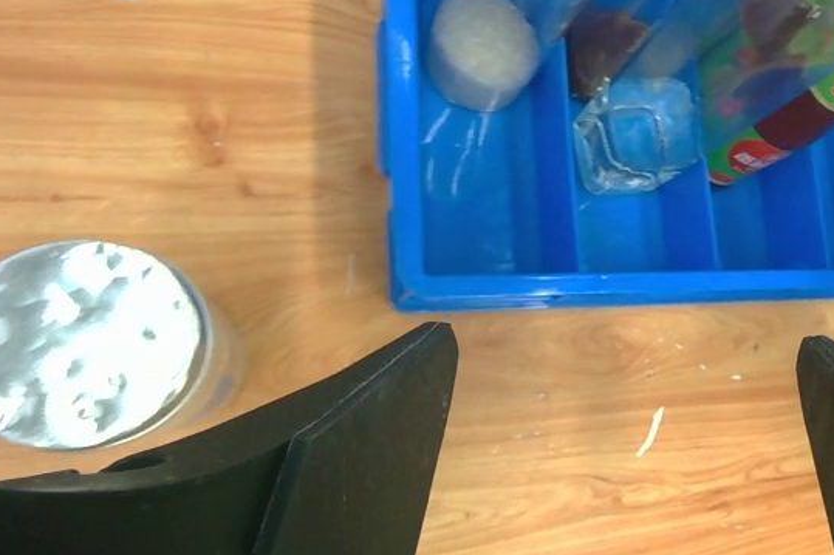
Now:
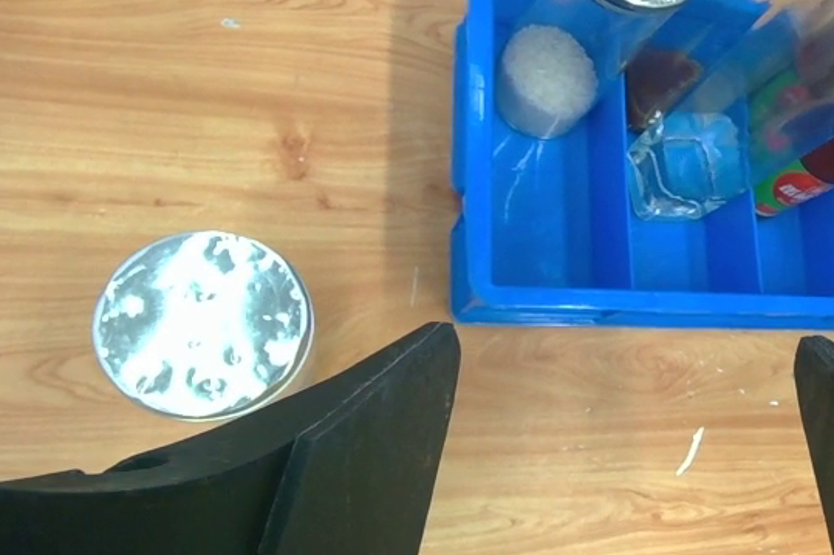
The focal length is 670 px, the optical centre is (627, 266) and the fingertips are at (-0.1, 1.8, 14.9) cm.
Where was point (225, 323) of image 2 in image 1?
[104, 341]
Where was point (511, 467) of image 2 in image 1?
[463, 459]
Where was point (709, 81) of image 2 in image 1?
[656, 43]
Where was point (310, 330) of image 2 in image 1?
[207, 338]
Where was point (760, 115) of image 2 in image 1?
[711, 78]
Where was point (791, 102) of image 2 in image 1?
[742, 65]
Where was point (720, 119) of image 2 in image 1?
[670, 85]
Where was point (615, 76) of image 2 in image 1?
[552, 42]
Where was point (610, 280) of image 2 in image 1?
[559, 262]
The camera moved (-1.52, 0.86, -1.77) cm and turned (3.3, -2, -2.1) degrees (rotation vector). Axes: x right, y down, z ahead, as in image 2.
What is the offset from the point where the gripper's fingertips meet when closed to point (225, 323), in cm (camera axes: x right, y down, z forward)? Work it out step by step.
In image 1: (104, 341)
Lens distortion: small
With the camera's turn undone = (104, 341) rotated by (-3.3, 2, 2.1) degrees = (134, 359)
Shift in x = 134 − 225 = -91 px
Pixels from centre = 134 − 627 = -493 px
Depth = (focal length × move right − pixels from centre × move ahead) ÷ shift = (670 × (-1.52) − (-493) × (-1.77)) ÷ (-91) = (-1018.4 − 872.61) ÷ (-91) = -1891.01 ÷ (-91) = 20.8 cm
Right of the camera = (x − centre x) × depth ÷ focal length = (225 − 627) × 20.8 ÷ 670 = -12.5 cm
Down from the camera = (y − centre y) × depth ÷ focal length = (323 − 266) × 20.8 ÷ 670 = 1.8 cm
Offset = (right, down, depth) − fingertips = (-12.5, 1.8, 20.8) − (-0.1, 1.8, 14.9) = (-12.4, 0.0, 5.9) cm
Would the fingertips close on that exact spot? no
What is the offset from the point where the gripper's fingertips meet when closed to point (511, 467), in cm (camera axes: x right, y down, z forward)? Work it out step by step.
In image 1: (463, 459)
Lens distortion: small
With the camera's turn undone = (463, 459) rotated by (-3.3, 2, 2.1) degrees = (477, 494)
Shift in x = 477 − 511 = -34 px
Pixels from centre = 477 − 627 = -150 px
Depth = (focal length × move right − pixels from centre × move ahead) ÷ shift = (670 × (-1.52) − (-150) × (-1.77)) ÷ (-34) = (-1018.4 − 265.5) ÷ (-34) = -1283.9 ÷ (-34) = 37.8 cm
Right of the camera = (x − centre x) × depth ÷ focal length = (511 − 627) × 37.8 ÷ 670 = -6.5 cm
Down from the camera = (y − centre y) × depth ÷ focal length = (467 − 266) × 37.8 ÷ 670 = 11.3 cm
Offset = (right, down, depth) − fingertips = (-6.5, 11.3, 37.8) − (-0.1, 1.8, 14.9) = (-6.4, 9.5, 22.9) cm
Would the fingertips close on that exact spot? no
